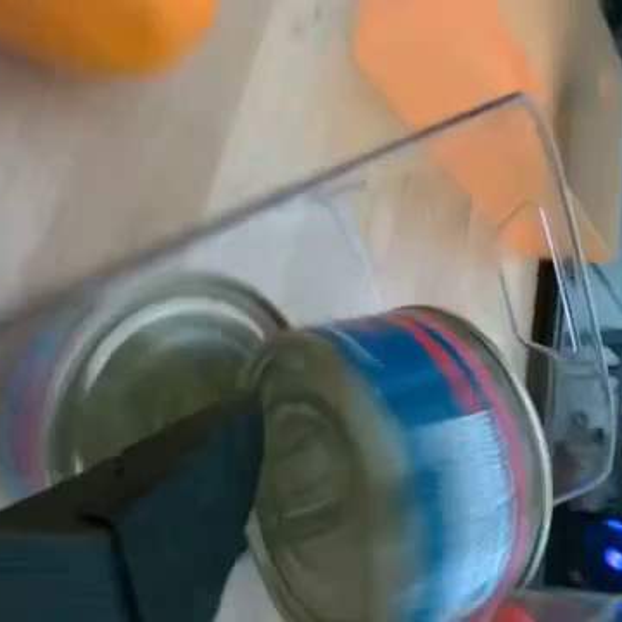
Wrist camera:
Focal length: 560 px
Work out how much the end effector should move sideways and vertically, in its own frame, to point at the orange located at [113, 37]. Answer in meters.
left by 0.082 meters, up by 0.072 meters
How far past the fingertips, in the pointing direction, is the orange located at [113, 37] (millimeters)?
about 62 millimeters
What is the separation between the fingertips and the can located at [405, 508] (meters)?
about 0.020 meters
